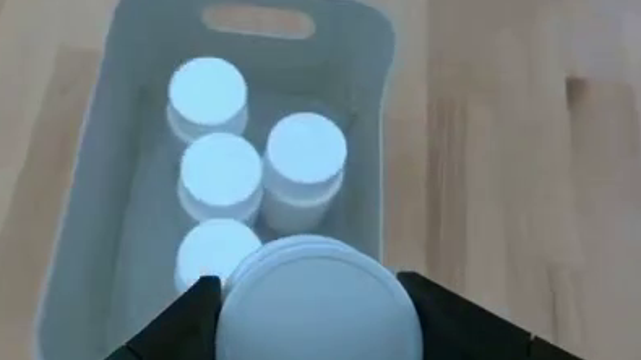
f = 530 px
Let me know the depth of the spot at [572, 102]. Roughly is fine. ~36 cm.
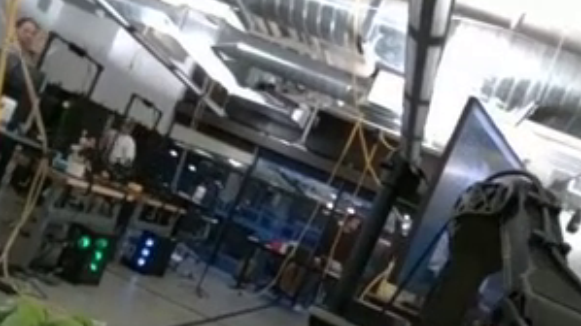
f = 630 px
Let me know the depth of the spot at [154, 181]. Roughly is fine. ~546 cm.
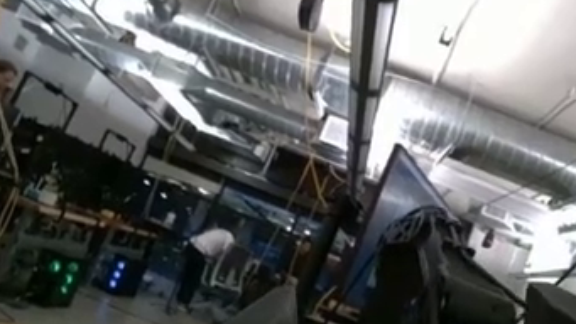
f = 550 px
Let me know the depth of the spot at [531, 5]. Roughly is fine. ~288 cm.
